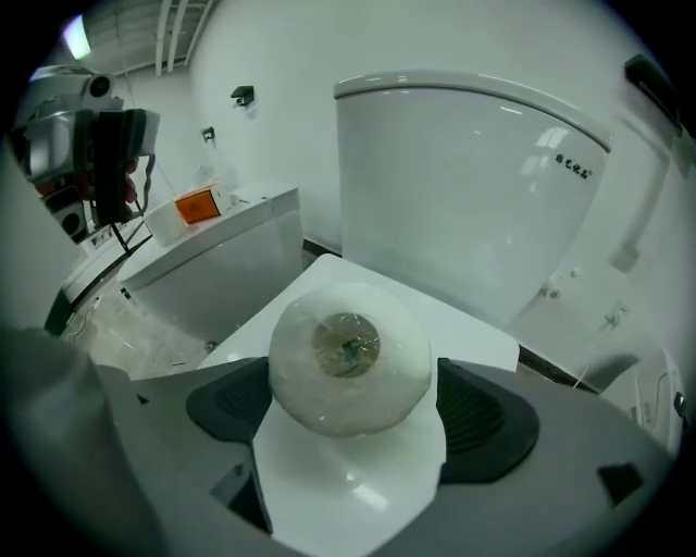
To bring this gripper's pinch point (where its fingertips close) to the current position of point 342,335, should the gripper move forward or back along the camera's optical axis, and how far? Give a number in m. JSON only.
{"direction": "back", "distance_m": 0.031}

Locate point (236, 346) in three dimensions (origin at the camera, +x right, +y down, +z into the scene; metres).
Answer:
(-0.154, 0.095, 0.192)

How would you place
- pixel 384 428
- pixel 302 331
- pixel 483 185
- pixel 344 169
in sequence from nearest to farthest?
pixel 384 428 → pixel 302 331 → pixel 483 185 → pixel 344 169

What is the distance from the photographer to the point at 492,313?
0.704ft

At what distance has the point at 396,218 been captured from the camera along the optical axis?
0.235 metres

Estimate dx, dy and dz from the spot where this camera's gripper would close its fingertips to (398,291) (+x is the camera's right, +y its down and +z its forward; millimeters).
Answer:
(83, -33, 137)

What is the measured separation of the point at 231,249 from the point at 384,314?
51.7 centimetres

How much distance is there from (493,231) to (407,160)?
138mm

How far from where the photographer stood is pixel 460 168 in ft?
0.471

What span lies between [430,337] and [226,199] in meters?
0.608

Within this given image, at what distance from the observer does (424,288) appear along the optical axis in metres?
0.277

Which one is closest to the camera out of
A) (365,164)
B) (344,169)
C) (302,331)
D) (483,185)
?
(302,331)

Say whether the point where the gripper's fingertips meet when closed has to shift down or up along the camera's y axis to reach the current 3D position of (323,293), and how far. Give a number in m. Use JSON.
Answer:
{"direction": "up", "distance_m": 0.044}

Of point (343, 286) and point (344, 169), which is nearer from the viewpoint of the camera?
point (343, 286)

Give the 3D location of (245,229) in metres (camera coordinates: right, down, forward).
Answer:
(-0.311, -0.147, 0.438)

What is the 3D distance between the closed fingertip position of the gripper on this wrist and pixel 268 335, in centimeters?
14.3

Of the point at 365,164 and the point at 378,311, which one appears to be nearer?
the point at 378,311

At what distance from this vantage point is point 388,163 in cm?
19.1

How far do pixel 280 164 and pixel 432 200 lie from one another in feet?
3.282

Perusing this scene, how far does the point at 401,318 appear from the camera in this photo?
0.082m

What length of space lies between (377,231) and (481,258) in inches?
6.43

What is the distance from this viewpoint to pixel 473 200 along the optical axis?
0.156 meters

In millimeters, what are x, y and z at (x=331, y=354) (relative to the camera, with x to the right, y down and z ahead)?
(-8, 35, 70)

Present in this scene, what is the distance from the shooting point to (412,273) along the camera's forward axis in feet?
0.904

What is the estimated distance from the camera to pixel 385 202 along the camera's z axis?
0.231 metres

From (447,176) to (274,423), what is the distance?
0.334 metres

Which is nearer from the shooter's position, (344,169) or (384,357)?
(384,357)
